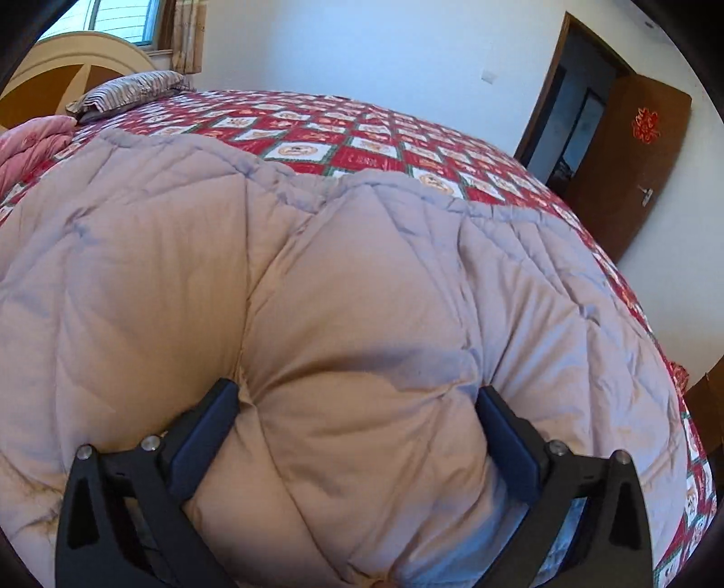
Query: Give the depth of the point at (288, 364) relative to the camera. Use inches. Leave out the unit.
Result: 4.0
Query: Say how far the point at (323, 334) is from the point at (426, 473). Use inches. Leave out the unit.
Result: 2.5
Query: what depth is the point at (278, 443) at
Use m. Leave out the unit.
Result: 0.086
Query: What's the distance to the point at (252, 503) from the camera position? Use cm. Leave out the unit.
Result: 6.7
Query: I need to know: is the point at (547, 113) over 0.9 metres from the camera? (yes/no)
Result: yes
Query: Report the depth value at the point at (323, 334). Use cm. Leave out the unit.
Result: 10.3
